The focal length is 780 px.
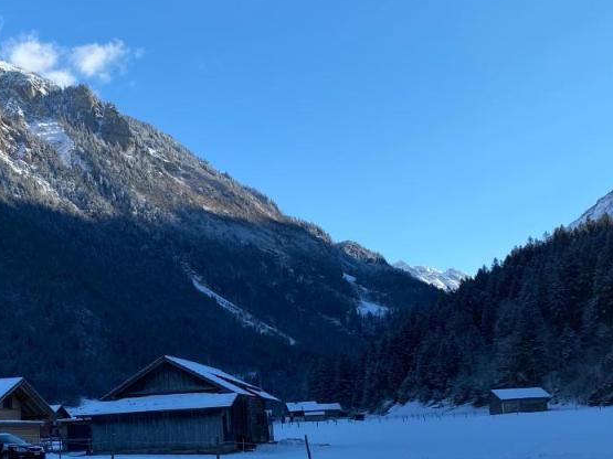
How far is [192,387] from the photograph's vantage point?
42.3 metres

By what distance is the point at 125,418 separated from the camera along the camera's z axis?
4187cm

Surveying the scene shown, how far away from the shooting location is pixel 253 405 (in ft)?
149

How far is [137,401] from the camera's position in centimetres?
4229

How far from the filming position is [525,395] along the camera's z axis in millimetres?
82553

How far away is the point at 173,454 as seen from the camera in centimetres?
4007

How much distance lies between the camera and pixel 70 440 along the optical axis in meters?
43.2

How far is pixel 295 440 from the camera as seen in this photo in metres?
50.1

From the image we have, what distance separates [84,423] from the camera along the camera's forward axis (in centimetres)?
4794
